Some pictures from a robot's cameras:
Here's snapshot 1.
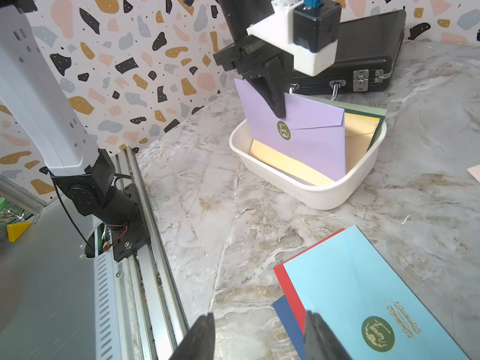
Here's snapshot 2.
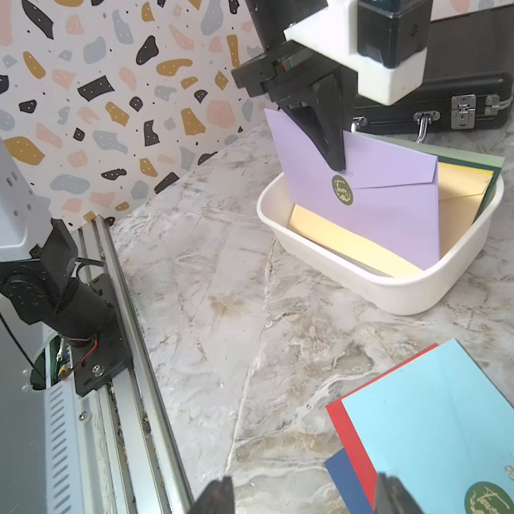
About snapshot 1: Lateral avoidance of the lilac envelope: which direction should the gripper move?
left
